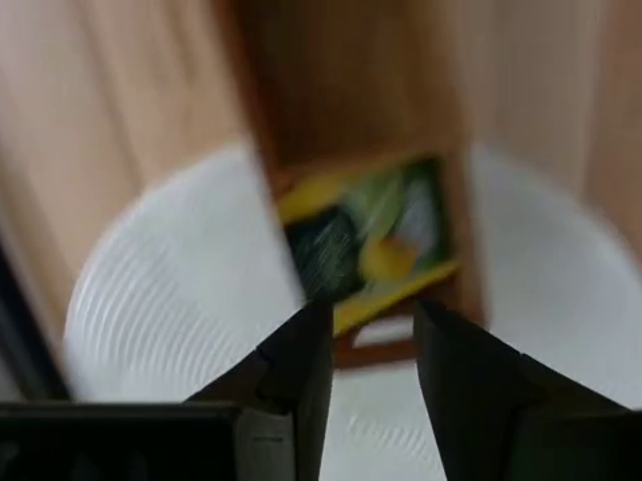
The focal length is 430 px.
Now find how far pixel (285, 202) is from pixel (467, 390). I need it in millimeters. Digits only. 114
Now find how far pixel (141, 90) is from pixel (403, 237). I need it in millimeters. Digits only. 145
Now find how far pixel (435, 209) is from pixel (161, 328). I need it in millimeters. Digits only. 184
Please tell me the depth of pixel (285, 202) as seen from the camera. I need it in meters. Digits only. 0.172
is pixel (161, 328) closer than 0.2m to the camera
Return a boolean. false
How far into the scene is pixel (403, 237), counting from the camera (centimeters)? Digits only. 17.9
